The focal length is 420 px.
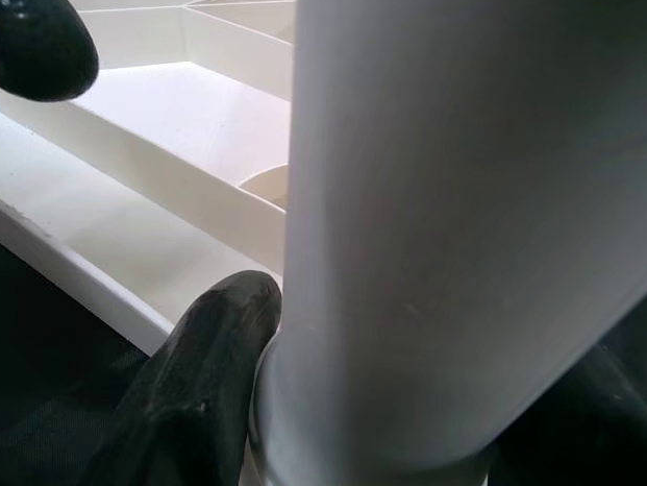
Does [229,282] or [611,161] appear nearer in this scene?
[611,161]

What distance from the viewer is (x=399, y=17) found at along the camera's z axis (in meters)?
0.04

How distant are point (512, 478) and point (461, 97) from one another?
5.4cm

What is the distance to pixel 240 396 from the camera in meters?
0.06

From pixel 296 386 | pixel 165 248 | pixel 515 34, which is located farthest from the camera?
pixel 165 248

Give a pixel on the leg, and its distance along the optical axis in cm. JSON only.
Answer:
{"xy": [462, 201], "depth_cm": 4.8}

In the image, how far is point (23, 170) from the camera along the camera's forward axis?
19.3 cm

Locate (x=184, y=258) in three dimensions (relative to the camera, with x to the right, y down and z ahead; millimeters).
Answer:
(-56, 6, 168)

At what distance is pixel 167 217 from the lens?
18.5 cm

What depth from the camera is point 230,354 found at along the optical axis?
0.206 feet

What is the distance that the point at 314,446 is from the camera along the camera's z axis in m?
0.06

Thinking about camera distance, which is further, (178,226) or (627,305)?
(178,226)

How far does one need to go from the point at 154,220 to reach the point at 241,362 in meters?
0.14

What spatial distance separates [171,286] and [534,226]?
0.13 m

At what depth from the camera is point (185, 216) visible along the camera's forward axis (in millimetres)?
183

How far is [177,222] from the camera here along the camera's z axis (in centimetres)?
18.3

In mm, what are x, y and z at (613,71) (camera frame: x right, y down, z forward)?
(28, -17, 41)

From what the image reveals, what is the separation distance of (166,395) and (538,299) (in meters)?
0.05
